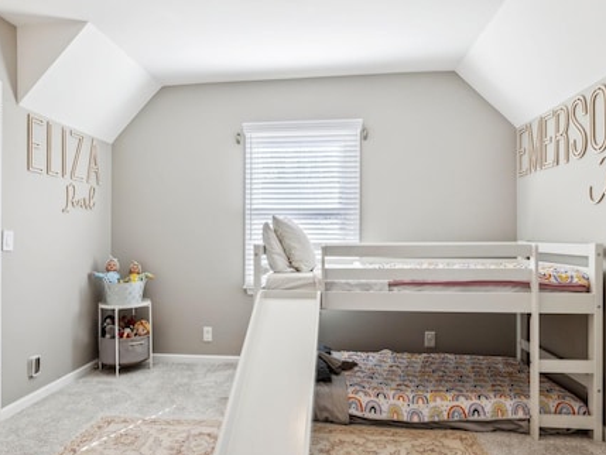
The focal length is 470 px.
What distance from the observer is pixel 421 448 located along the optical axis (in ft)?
8.24

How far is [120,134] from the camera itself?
4191 millimetres

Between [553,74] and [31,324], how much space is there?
3.78 metres

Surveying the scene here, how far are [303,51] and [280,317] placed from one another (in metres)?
2.01

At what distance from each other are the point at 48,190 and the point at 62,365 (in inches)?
51.9

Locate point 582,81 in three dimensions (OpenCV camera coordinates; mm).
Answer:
(1629, -855, 2856)

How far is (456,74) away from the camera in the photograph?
3.97 meters

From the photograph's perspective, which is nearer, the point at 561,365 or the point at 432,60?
the point at 561,365

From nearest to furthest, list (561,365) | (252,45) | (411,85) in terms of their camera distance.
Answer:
(561,365), (252,45), (411,85)

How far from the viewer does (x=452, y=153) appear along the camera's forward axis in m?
3.98

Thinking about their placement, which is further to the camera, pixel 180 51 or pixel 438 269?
pixel 180 51

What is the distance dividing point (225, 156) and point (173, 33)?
1210 mm

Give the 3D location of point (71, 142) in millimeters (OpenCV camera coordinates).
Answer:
(-1805, -665, 3534)

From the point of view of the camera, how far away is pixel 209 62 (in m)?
3.69

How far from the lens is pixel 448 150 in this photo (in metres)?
3.99

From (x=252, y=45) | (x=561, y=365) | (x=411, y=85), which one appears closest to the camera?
(x=561, y=365)

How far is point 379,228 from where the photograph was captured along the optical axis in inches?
158

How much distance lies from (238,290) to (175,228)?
0.79 m

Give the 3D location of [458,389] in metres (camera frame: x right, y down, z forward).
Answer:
(0.97, 1.01, 2.98)

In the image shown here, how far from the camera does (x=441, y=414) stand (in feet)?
9.15

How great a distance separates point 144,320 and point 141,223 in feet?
2.83

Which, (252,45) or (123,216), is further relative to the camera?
(123,216)

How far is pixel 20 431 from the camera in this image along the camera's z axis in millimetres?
2601
